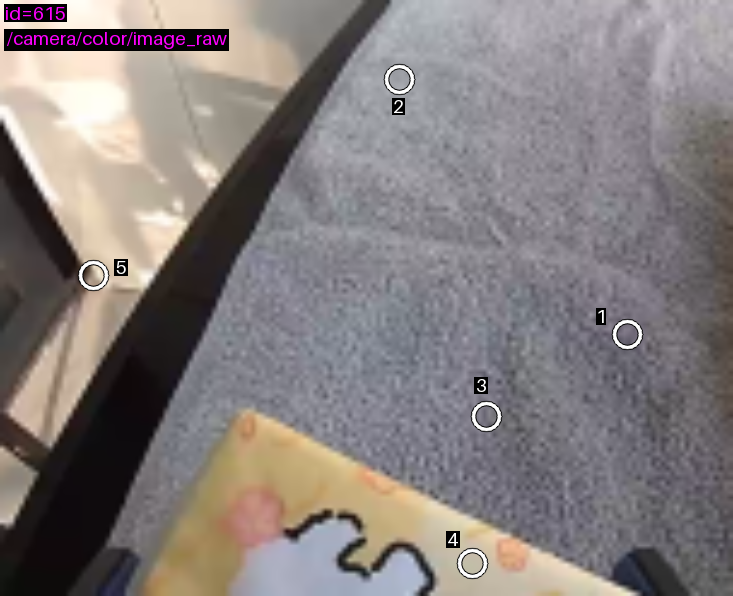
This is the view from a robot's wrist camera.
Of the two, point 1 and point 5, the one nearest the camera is point 1.
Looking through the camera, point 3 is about 0.199 metres away.
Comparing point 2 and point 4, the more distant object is point 2.
